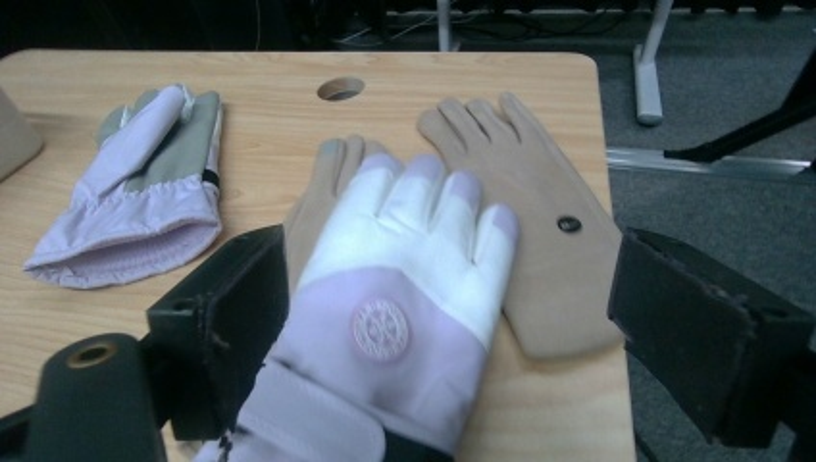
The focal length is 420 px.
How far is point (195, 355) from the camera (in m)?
0.06
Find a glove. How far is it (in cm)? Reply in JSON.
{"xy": [137, 226], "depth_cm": 26.9}
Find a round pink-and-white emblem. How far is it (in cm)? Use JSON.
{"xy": [382, 332], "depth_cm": 18.6}
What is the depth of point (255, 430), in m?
0.16
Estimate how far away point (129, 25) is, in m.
1.22
